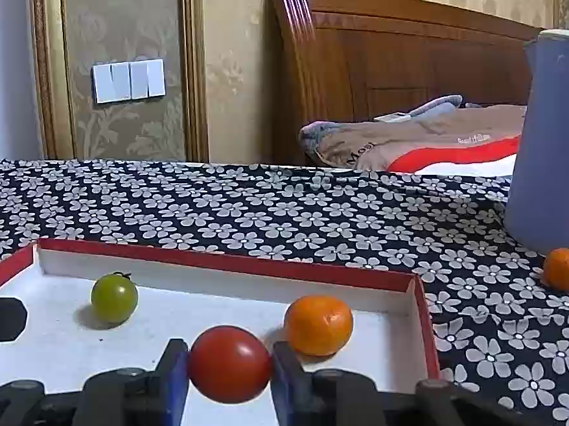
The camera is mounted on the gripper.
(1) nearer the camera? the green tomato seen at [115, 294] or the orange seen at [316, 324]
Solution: orange
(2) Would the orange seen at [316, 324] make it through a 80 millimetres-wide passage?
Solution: Yep.
